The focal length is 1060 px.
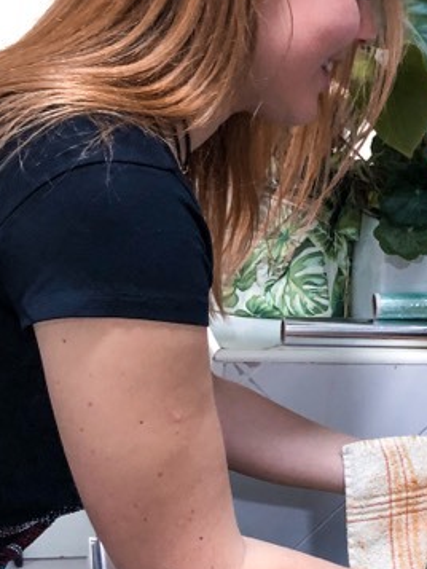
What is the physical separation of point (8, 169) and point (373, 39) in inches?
15.7

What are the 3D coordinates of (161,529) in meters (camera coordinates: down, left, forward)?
(0.16, 0.03, 0.70)

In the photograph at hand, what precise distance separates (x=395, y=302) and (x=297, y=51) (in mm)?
729

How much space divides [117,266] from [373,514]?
46 cm

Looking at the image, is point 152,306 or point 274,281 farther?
point 274,281

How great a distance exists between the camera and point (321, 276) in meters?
1.66

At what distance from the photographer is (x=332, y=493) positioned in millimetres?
1218

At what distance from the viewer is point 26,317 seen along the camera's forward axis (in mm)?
677

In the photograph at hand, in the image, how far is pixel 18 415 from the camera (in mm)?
763

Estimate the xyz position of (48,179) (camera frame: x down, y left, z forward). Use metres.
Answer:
(-0.06, 0.10, 0.67)

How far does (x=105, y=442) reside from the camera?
668mm

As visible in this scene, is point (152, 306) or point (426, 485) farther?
point (426, 485)

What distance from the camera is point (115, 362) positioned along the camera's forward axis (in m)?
0.65

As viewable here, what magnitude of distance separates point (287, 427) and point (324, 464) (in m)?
0.05

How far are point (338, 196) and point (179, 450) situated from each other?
3.32 ft

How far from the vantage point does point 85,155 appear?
0.67 meters

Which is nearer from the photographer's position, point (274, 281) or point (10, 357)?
point (10, 357)

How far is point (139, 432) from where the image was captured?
67cm

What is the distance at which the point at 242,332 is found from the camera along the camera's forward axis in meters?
1.40

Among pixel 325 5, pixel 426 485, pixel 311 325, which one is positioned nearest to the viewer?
pixel 325 5

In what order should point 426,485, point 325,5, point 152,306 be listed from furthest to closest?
point 426,485, point 325,5, point 152,306

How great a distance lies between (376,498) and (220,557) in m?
0.32

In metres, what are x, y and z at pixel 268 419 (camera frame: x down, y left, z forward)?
(0.14, -0.06, 1.11)
